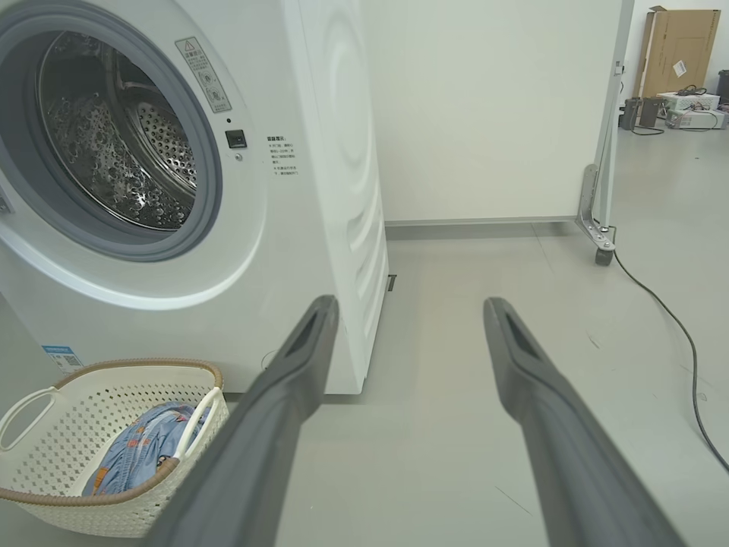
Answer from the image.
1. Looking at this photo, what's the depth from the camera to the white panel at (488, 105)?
0.933 m
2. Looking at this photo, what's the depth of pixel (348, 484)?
0.526 m
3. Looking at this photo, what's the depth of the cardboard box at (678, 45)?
2.257 m
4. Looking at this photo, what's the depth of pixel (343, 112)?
0.581 m
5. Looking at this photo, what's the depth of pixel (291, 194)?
0.467 m
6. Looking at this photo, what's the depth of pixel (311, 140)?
0.440 m
